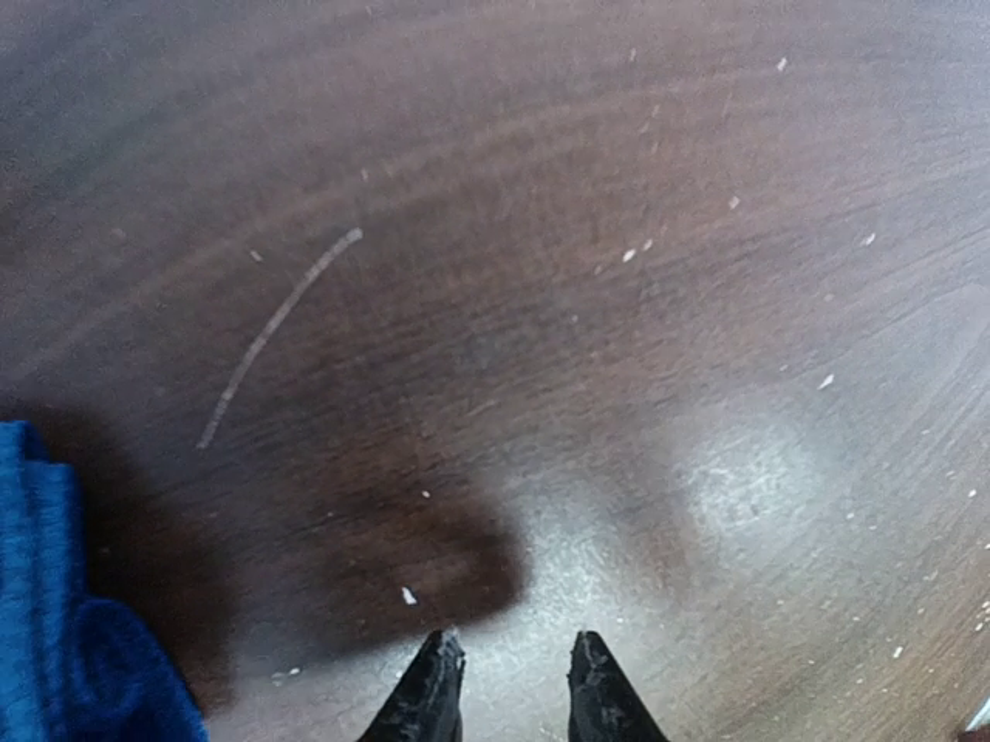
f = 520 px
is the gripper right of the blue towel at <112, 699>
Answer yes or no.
Yes.
